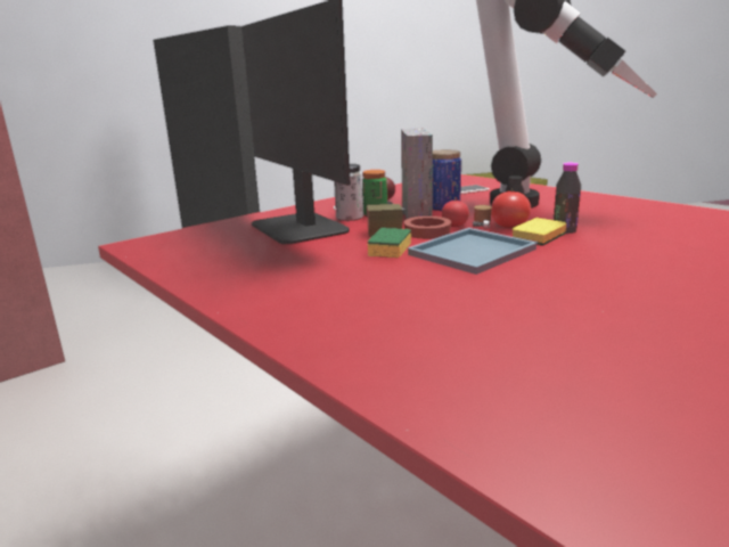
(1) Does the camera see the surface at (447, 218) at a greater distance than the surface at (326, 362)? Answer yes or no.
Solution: Yes
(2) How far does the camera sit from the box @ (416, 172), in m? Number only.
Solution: 1.253
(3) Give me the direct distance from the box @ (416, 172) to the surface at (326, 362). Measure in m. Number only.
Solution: 0.702
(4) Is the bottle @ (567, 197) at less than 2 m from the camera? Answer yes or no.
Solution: Yes
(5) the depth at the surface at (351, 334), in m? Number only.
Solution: 0.734
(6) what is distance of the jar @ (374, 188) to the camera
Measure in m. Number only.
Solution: 1.300
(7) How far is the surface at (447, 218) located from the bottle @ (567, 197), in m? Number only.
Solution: 0.254
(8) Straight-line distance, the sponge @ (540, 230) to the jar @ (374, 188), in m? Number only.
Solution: 0.412
